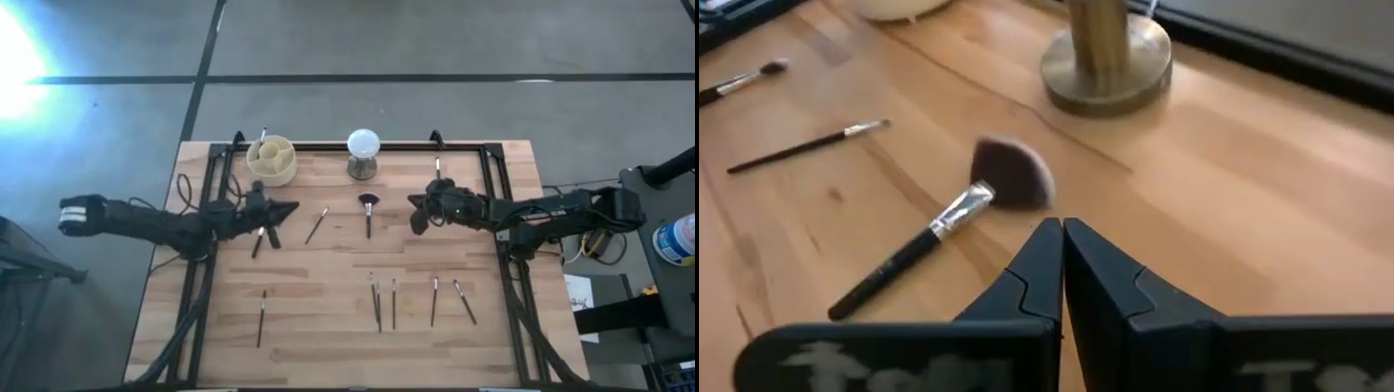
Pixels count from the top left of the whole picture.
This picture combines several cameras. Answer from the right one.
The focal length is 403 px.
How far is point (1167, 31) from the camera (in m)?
0.327
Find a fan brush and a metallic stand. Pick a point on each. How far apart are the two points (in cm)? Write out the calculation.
Fan brush: pixel (935, 231), depth ≈ 24.2 cm
Metallic stand: pixel (1106, 50), depth ≈ 27.5 cm
Offset across the image ≈ 16.2 cm
Depth offset = 27.5 - 24.2 = 3.3 cm
Distance = sqrt(offset across the image^2 + depth offset^2) = sqrt(16.2^2 + 3.3^2) = 16.5 cm
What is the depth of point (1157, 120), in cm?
27.8
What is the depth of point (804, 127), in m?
0.350
